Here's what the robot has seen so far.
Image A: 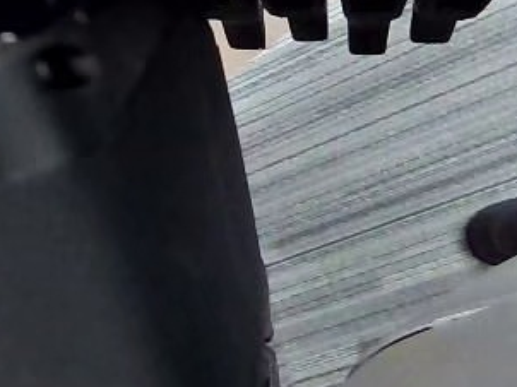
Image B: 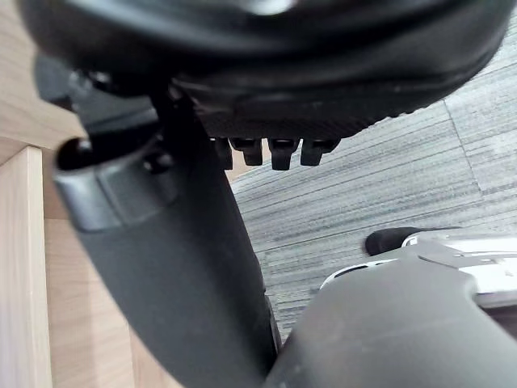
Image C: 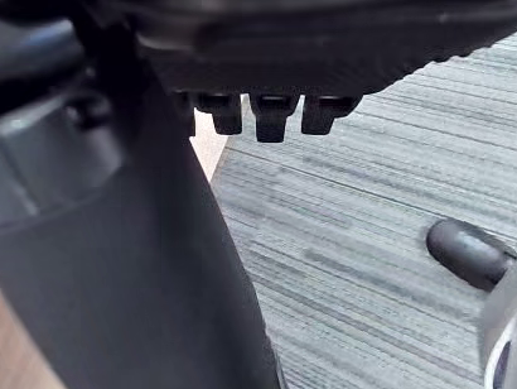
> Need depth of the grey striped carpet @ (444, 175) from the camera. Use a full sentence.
From the viewpoint of this photo, the grey striped carpet @ (444, 175) is 57.3 cm away.
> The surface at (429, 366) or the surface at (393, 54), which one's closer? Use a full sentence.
Of the surface at (429, 366) and the surface at (393, 54), the one nearer the lens is the surface at (393, 54).
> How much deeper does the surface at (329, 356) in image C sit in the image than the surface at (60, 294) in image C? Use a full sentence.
Relative to the camera, the surface at (329, 356) in image C is deeper than the surface at (60, 294) in image C by 53.2 cm.
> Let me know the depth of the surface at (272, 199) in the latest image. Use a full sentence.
The z-distance from the camera to the surface at (272, 199) in the latest image is 65.9 cm.
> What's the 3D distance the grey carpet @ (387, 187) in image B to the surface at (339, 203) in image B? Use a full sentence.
The distance from the grey carpet @ (387, 187) in image B to the surface at (339, 203) in image B is 11.5 cm.
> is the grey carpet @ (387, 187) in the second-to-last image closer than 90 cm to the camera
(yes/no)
yes
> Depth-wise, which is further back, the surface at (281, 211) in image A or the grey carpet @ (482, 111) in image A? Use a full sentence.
Comparing the surface at (281, 211) in image A with the grey carpet @ (482, 111) in image A, the object at greater depth is the surface at (281, 211) in image A.
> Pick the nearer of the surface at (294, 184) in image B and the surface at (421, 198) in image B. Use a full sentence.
Of the surface at (294, 184) in image B and the surface at (421, 198) in image B, the shallower in depth is the surface at (421, 198) in image B.
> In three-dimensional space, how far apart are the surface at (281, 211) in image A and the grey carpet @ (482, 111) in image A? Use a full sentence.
The distance separating the surface at (281, 211) in image A and the grey carpet @ (482, 111) in image A is roughly 26.8 cm.
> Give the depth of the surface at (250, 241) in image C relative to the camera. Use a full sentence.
Along the camera's viewing axis, the surface at (250, 241) in image C is 66.1 cm out.
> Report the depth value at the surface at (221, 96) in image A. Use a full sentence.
The camera depth at the surface at (221, 96) in image A is 7.1 cm.
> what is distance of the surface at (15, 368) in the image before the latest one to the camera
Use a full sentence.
The image puts the surface at (15, 368) in the image before the latest one at a depth of 30.8 cm.
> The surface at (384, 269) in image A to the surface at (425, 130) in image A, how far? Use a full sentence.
In the real scene, the surface at (384, 269) in image A and the surface at (425, 130) in image A are separated by 16.8 cm, point to point.
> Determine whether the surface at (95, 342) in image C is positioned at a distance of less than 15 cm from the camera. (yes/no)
yes
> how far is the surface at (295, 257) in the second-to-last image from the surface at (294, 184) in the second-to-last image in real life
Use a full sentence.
The surface at (294, 184) in the second-to-last image and the surface at (295, 257) in the second-to-last image sit about 19.2 cm from each other.
